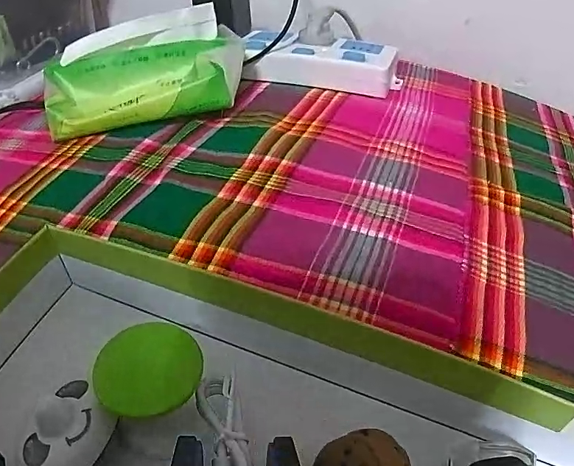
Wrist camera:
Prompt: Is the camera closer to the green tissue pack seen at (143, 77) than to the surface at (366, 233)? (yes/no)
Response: no

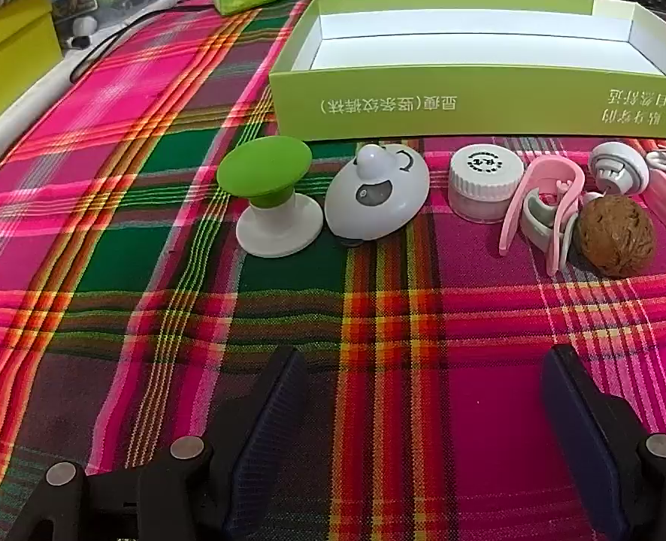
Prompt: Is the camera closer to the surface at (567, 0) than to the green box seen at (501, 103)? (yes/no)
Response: no

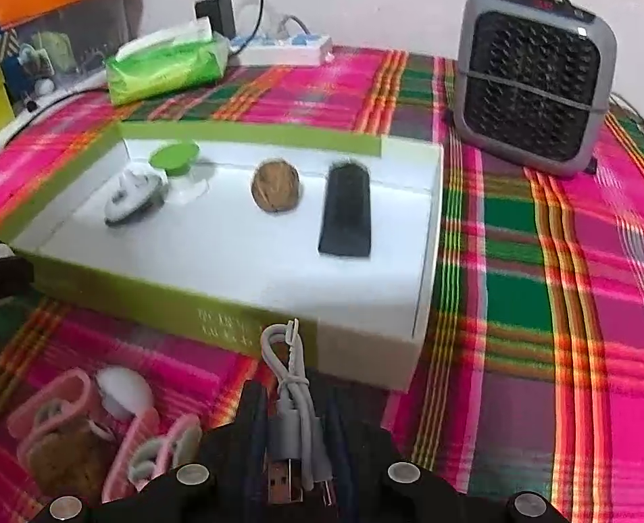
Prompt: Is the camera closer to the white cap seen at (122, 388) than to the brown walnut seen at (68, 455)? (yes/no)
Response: no

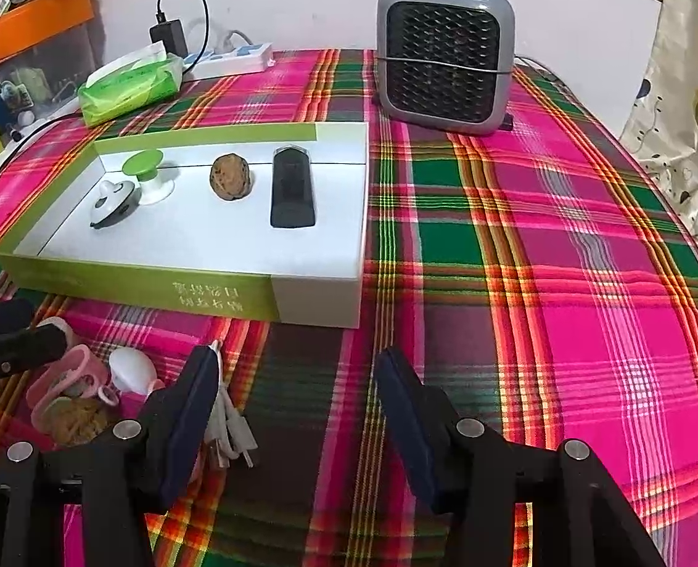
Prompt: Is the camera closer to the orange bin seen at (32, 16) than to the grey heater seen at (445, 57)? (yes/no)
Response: no

